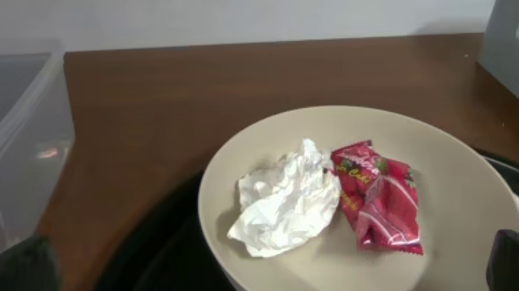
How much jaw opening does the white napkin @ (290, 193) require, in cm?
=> I'd estimate 5.4 cm.
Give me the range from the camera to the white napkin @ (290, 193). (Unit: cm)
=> About 28.7 cm.
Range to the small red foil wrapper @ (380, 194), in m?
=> Estimated at 0.302 m.
